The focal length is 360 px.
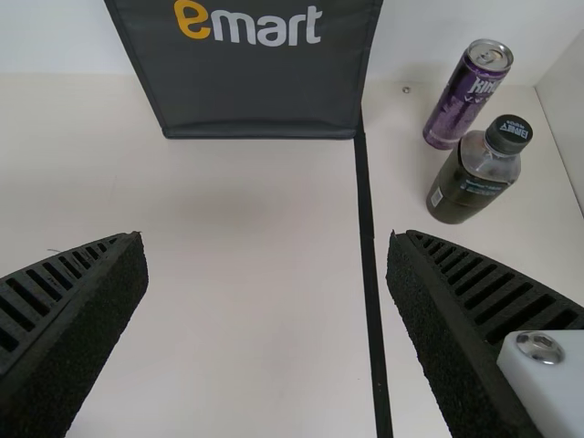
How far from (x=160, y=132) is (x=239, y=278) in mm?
268

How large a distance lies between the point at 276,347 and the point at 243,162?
10.35 inches

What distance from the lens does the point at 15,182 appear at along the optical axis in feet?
1.661

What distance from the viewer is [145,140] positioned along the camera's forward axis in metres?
0.543

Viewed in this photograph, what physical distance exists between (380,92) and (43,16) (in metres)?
0.520

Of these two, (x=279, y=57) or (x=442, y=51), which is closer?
(x=279, y=57)

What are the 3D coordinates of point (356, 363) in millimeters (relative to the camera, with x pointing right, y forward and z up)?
(73, 411, -167)

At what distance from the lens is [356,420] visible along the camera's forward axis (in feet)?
1.265

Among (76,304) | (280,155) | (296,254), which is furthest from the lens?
(280,155)

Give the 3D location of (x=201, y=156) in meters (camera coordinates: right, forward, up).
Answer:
(-0.136, 0.532, 0.092)

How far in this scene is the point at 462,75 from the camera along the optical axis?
0.437m

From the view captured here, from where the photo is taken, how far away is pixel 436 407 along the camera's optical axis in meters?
0.393

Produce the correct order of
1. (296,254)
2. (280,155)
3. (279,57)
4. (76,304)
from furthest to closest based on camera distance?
(280,155) > (296,254) > (279,57) > (76,304)

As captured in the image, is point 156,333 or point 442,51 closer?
point 156,333

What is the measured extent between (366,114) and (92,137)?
1.402 feet

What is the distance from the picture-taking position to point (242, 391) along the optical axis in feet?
1.296

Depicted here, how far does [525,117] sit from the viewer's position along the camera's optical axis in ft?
1.905

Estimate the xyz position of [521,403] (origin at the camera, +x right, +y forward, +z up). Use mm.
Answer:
(36, 57, -30)

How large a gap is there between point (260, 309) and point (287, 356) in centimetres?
6.3

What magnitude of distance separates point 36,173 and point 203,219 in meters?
0.260

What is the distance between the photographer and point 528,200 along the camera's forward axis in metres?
0.512

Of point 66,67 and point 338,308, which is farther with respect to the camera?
point 66,67

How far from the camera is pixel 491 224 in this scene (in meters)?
0.493
